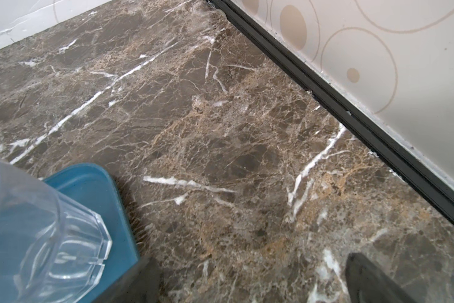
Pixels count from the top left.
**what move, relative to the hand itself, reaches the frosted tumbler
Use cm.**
left 10.8, up 0.3 and forward 0.9

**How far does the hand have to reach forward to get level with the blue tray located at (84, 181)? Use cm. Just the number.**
9.0

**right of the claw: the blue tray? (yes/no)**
no

